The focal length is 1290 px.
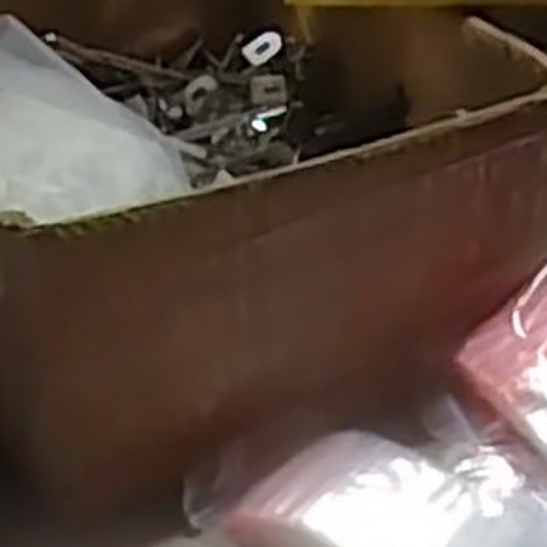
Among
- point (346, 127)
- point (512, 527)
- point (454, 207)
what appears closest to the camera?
point (512, 527)

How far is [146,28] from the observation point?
75.5cm

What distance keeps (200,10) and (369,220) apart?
0.319 m

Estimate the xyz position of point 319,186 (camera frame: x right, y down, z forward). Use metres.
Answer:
(0.016, -0.031, 0.471)

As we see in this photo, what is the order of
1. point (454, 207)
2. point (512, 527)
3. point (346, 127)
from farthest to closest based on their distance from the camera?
point (346, 127) > point (454, 207) > point (512, 527)

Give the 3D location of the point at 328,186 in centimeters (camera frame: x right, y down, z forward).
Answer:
(2.0, -3.1, 47.2)

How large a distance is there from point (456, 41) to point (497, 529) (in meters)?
0.261

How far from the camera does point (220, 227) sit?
0.459 metres

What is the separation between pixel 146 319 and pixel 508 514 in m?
0.144

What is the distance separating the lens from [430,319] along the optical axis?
1.695 feet

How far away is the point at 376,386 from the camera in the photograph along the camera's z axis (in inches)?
20.06

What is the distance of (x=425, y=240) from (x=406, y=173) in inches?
1.20

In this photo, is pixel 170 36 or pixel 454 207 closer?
pixel 454 207

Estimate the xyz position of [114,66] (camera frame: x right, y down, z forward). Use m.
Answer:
(-0.090, -0.117, 0.731)

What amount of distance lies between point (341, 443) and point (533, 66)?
19.1 centimetres

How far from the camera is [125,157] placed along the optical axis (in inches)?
19.60

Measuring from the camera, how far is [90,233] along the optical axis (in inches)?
17.33

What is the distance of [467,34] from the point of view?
23.57 inches

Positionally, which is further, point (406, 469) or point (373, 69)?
point (373, 69)

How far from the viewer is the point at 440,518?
0.444 metres

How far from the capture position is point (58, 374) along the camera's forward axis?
1.499 feet

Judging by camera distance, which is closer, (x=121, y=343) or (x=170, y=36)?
(x=121, y=343)
